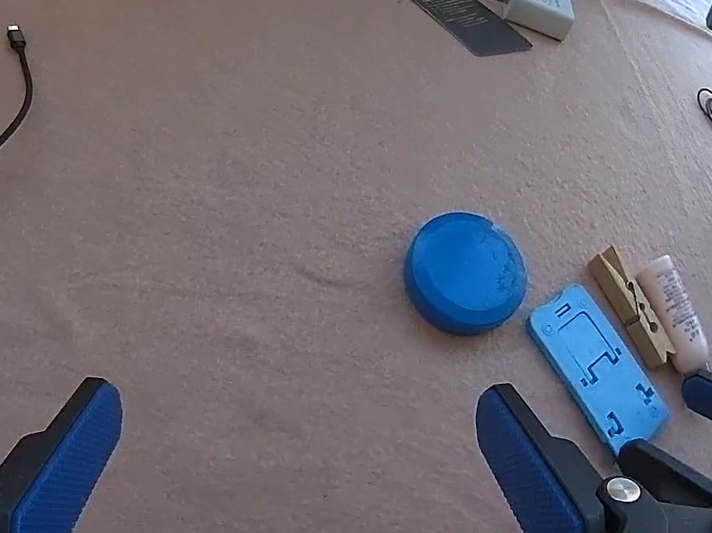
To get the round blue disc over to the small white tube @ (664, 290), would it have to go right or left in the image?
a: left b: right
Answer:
b
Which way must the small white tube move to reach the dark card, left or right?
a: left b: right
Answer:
a
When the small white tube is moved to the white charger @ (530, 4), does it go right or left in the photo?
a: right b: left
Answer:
b
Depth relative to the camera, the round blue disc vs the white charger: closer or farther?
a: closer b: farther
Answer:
a
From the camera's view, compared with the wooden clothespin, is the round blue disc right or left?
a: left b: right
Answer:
a
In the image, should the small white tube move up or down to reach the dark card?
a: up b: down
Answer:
a
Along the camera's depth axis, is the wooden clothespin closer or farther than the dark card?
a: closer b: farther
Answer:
a
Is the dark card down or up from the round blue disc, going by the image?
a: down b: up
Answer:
b
